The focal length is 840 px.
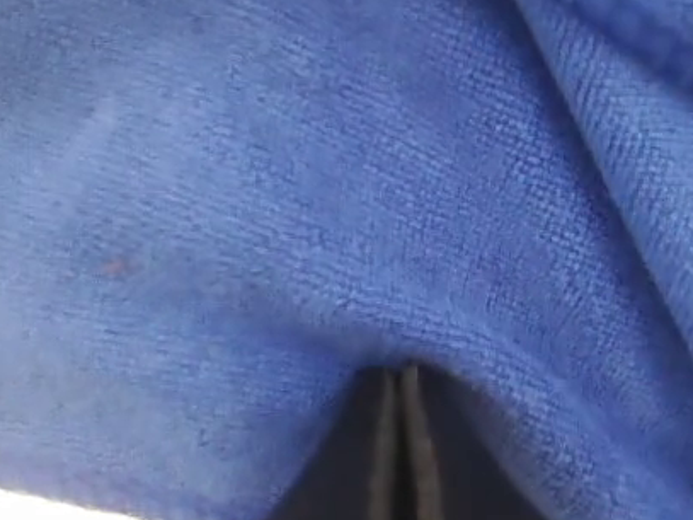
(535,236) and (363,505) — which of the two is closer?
(363,505)

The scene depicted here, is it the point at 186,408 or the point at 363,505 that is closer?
the point at 363,505

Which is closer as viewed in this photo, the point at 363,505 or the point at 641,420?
the point at 363,505

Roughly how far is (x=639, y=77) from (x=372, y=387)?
0.170ft

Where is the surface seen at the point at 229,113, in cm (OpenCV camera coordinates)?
(-1.5, -1.8, 10.4)

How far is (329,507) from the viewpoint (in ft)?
0.269

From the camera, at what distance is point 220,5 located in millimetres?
103

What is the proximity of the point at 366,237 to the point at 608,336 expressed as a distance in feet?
0.120

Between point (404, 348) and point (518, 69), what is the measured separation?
39 millimetres

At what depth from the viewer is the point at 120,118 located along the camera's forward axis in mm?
103

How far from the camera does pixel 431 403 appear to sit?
0.336ft

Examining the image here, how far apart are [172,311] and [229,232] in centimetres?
1.2

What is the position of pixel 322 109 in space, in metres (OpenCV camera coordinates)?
(-0.003, -0.019, 0.105)

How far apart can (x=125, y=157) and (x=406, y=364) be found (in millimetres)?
44

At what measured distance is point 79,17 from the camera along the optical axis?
0.332 ft

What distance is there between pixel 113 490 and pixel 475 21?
0.245 feet

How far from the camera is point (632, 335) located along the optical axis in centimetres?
11.4

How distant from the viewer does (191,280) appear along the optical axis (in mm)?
105

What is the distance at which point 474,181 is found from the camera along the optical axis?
0.359ft

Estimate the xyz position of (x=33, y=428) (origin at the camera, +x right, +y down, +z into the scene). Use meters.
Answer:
(-0.038, 0.020, 0.107)

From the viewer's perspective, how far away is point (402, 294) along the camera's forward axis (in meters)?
0.107
